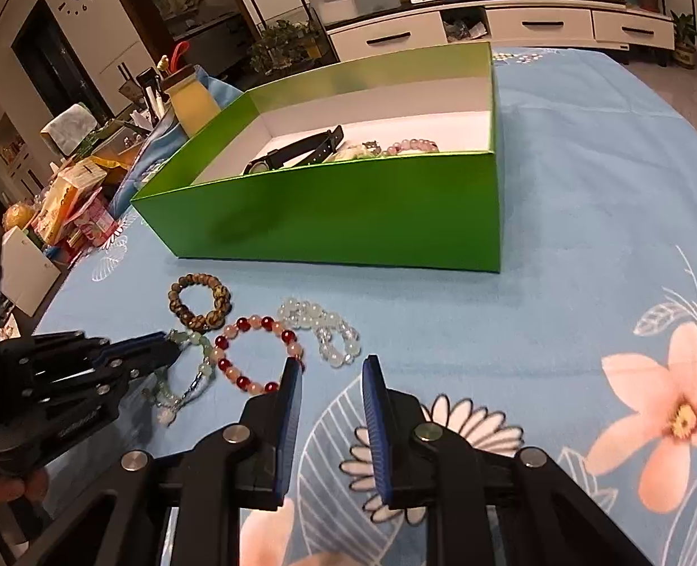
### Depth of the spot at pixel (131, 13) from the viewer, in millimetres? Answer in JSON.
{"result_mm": 1605}

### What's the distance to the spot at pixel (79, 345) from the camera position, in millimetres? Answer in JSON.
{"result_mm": 176}

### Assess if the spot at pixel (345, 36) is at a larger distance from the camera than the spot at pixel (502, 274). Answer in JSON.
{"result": true}

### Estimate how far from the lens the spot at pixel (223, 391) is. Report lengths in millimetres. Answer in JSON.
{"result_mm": 183}

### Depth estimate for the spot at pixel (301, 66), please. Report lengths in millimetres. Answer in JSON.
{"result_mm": 1656}

